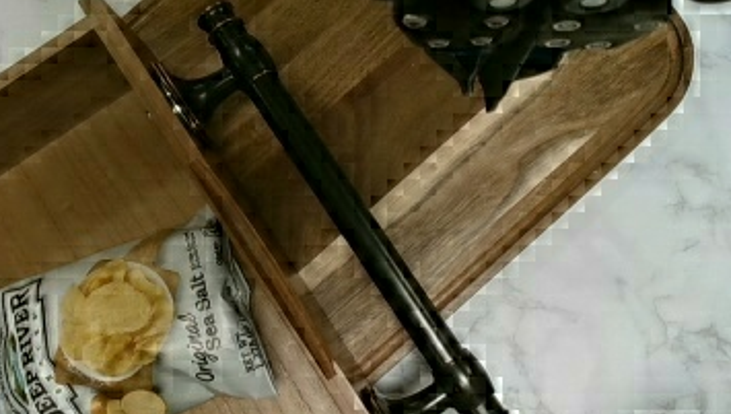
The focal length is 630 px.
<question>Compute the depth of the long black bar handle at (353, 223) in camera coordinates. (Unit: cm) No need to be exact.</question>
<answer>37 centimeters</answer>
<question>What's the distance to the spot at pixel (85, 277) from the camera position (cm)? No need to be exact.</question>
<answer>38 centimeters</answer>
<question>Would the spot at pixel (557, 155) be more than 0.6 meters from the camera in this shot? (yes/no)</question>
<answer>no</answer>
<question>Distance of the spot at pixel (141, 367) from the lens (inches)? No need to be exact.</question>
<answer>14 inches</answer>
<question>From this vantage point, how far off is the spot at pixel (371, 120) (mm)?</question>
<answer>447 millimeters</answer>
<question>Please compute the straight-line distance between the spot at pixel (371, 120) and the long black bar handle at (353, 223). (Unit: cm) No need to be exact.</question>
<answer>11 centimeters</answer>
